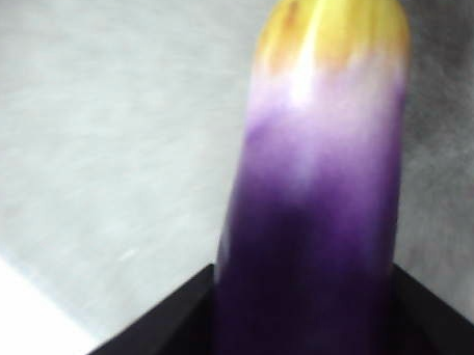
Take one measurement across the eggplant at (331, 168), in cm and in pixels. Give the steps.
Real size: about 3.2 cm
Opposite edges: (239, 163), (399, 172)
Size in the image = sqrt((399 - 239)^2 + (172 - 163)^2) = 160 px
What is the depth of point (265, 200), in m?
0.087
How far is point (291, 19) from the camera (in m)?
0.092
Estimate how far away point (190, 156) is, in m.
0.161
